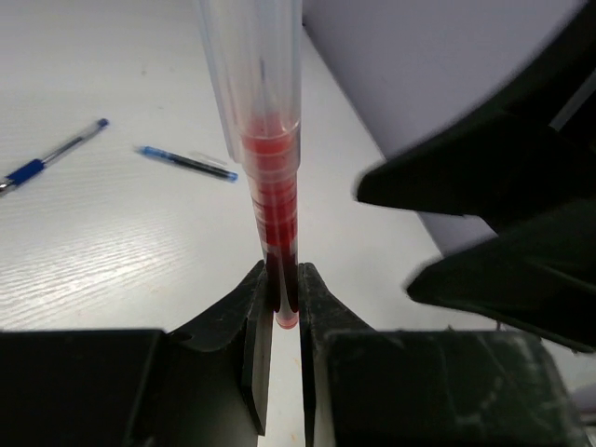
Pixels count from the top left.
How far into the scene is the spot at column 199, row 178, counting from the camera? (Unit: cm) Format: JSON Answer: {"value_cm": 41.6}
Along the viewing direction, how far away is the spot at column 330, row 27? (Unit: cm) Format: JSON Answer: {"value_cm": 82.9}
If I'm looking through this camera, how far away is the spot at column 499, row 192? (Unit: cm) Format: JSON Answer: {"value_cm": 16.4}
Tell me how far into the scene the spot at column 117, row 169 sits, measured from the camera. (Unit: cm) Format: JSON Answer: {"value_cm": 35.4}
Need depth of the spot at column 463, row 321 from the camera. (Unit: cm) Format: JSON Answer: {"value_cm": 66.1}
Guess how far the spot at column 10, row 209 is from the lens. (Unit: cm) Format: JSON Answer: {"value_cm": 28.0}
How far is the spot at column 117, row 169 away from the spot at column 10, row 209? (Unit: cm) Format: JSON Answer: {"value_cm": 9.7}
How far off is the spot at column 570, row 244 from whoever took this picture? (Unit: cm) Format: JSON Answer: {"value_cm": 10.3}
